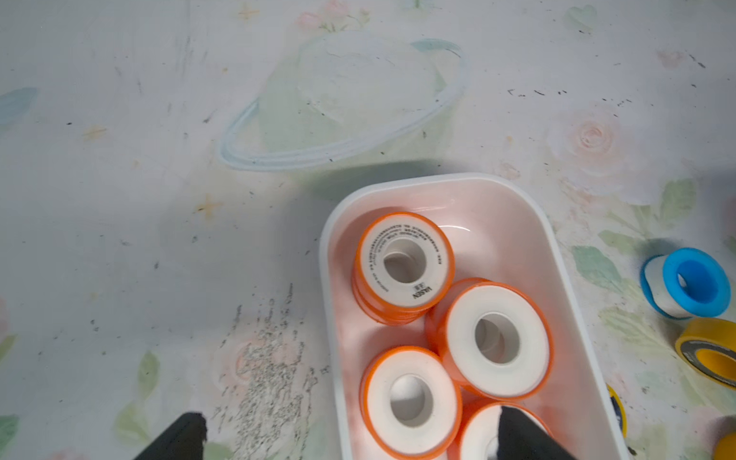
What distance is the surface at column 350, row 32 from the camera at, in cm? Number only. 36.1
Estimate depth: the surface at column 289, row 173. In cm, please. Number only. 30.4
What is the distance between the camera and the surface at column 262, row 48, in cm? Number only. 34.5
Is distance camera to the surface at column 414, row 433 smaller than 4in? Nope.
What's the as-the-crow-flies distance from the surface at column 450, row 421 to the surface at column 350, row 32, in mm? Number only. 367
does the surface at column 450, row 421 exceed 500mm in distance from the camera Nope.
